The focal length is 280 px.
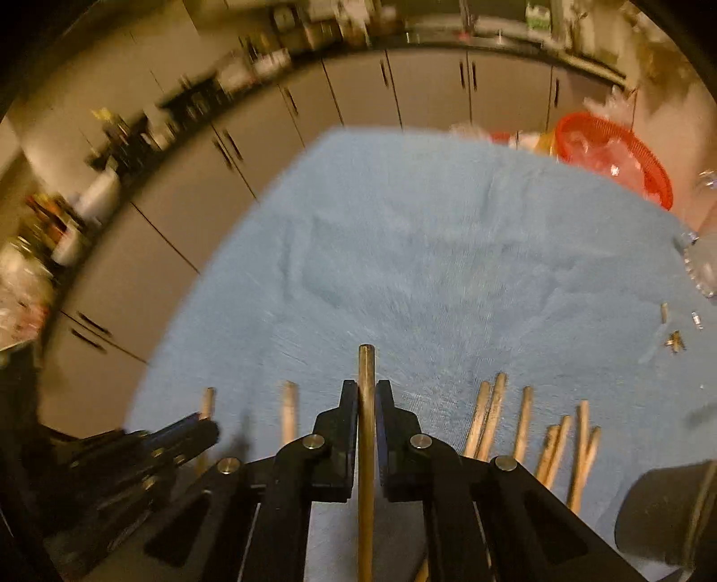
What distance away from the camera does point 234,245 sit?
0.287 meters

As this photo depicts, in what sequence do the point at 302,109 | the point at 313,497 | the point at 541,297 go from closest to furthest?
1. the point at 313,497
2. the point at 541,297
3. the point at 302,109

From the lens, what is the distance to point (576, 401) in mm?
141

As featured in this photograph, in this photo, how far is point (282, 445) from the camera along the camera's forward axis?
0.173m

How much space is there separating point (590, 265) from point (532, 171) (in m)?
0.147

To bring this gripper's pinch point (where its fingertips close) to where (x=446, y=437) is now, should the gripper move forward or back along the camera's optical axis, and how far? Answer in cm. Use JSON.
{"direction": "forward", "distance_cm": 2.6}

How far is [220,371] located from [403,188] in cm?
25.4

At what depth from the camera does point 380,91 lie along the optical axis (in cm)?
101.5

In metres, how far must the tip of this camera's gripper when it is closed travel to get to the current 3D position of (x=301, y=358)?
0.087

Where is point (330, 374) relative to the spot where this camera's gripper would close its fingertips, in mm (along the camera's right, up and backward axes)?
(-24, -4, -63)

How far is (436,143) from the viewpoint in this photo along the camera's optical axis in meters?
0.308

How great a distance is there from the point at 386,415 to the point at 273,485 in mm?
49

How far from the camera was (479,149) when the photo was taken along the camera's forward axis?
0.287 metres

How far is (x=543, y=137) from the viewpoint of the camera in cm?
44.9

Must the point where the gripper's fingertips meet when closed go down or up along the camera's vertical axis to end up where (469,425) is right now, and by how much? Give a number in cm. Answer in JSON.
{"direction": "down", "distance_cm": 3.2}

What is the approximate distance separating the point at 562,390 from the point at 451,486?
144 mm

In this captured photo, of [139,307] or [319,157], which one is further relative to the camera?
[139,307]

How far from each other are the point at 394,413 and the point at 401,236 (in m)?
0.178

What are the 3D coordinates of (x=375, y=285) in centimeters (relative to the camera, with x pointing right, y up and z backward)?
(1.0, 2.5, -21.9)

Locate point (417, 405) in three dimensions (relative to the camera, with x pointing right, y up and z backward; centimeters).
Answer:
(3.5, -5.7, -16.9)

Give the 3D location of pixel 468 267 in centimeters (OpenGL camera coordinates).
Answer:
(8.5, 3.9, -20.8)

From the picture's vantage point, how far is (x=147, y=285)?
2.264 ft

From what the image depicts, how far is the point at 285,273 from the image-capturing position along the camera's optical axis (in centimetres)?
24.6

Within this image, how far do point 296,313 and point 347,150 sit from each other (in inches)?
10.31

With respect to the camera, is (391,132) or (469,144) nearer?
(469,144)

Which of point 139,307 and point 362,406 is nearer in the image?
point 362,406

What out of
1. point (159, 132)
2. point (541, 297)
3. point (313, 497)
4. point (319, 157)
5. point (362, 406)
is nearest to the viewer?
point (313, 497)
